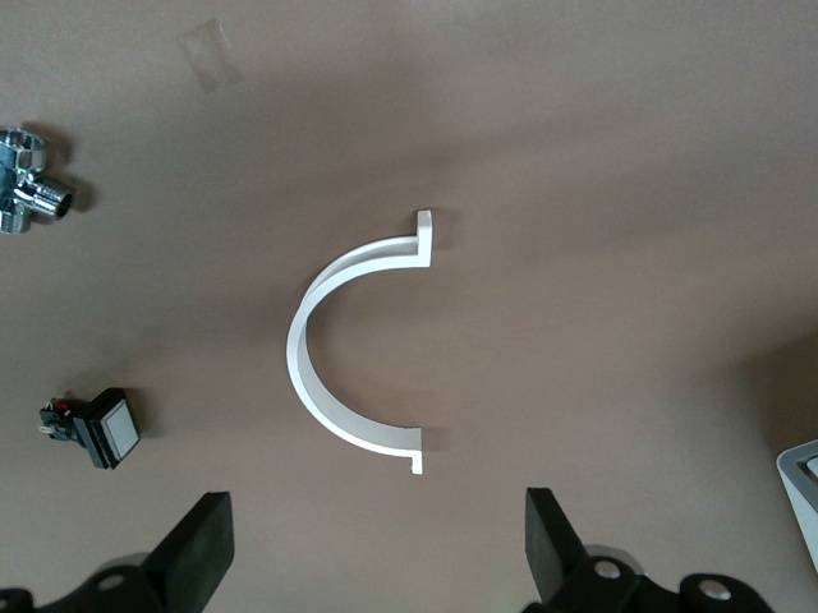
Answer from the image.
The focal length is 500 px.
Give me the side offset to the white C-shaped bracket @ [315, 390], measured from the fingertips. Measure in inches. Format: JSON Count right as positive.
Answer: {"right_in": -2.3}
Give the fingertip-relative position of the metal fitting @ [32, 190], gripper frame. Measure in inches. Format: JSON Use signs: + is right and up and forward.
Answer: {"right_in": -7.9, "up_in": 4.7, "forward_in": 4.6}
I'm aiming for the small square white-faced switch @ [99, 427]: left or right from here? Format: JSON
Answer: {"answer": "left"}
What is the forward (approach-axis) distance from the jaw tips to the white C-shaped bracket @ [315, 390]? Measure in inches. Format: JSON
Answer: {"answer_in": 7.1}
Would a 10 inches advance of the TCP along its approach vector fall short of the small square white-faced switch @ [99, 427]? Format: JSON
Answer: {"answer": false}
